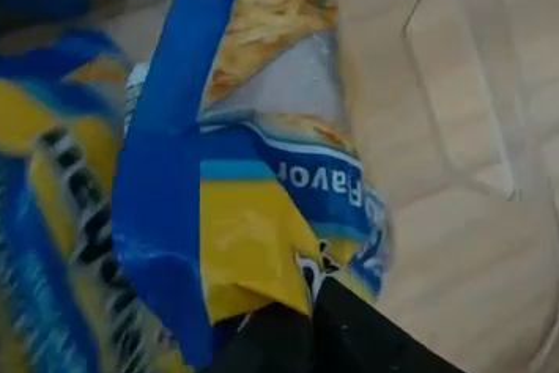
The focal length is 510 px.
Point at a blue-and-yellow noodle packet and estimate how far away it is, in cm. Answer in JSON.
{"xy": [251, 210], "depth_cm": 9.6}
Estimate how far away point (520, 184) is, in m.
0.280
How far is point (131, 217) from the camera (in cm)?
10.2
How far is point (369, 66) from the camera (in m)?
0.231
